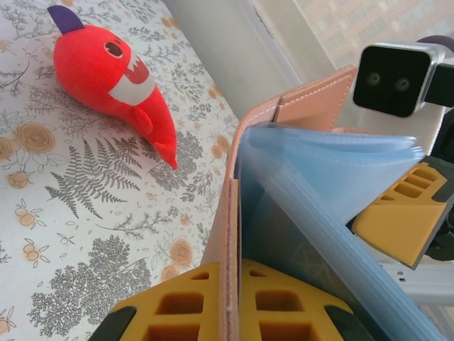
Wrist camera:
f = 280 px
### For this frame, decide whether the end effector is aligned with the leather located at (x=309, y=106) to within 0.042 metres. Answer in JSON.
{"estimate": false}

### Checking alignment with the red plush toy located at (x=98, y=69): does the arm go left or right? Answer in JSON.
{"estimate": "left"}

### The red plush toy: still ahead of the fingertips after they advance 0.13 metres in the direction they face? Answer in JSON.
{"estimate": true}

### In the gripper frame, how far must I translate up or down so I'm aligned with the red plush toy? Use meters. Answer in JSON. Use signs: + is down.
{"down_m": -0.040}

